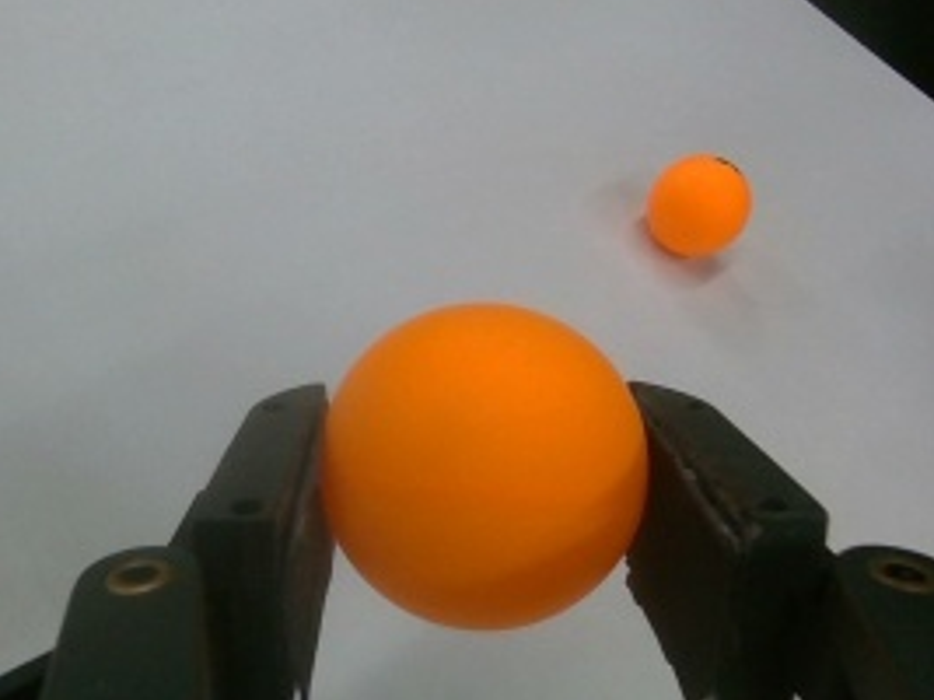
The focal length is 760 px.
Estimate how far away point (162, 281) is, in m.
0.24
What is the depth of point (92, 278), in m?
0.23
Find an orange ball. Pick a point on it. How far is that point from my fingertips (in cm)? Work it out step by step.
Where the fingertips would meet: at (467, 449), depth ≈ 11.4 cm
Orange ball: at (487, 453), depth ≈ 6.7 cm
Forward = object depth − fingertip depth = 6.7 − 11.4 = -4.7 cm
Right of the fingertips ≈ -0.2 cm
Down from the fingertips ≈ -0.3 cm
Total distance = √(forward² + right² + down²) = √((-4.7)² + (-0.2)² + (-0.3)²) = 4.7 cm
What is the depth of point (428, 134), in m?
0.32
